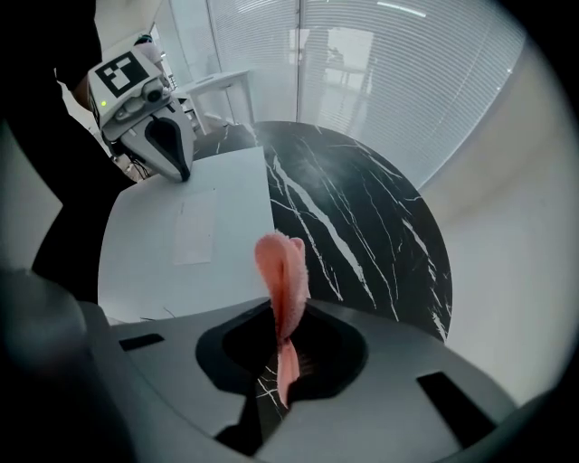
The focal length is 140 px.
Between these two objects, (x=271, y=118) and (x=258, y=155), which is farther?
(x=271, y=118)

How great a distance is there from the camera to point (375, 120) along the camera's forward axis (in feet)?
1.995

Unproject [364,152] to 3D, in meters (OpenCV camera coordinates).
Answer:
(0.184, -0.189, 0.278)

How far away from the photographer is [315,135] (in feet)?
0.991

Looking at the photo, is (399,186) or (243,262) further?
(399,186)

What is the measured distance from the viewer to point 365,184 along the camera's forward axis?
0.239 m

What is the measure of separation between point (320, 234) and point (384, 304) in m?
0.143

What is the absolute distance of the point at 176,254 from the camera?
12.9 cm

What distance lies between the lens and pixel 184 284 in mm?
119

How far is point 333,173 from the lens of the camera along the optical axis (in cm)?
24.9

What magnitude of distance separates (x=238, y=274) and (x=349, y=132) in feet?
3.614

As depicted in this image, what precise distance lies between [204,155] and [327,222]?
0.331 m

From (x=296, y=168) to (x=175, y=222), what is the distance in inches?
8.78

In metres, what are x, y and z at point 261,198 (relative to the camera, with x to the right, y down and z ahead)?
(-0.030, -0.037, 0.152)

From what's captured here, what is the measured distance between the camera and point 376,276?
175 millimetres

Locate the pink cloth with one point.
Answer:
(281,271)

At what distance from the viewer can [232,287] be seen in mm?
118

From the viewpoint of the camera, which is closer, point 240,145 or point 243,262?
point 243,262
